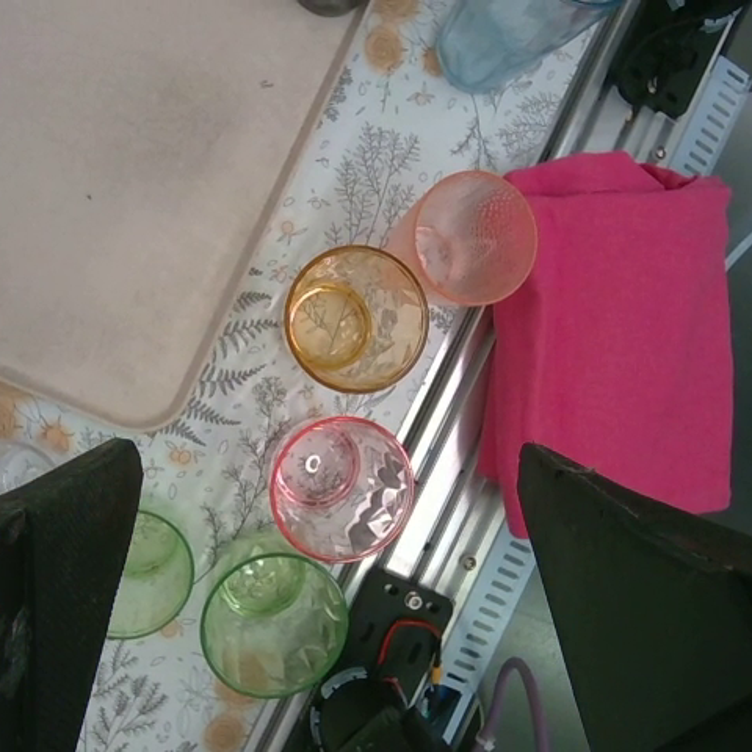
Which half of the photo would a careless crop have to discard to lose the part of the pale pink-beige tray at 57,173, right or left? left
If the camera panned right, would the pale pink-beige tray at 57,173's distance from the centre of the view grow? yes
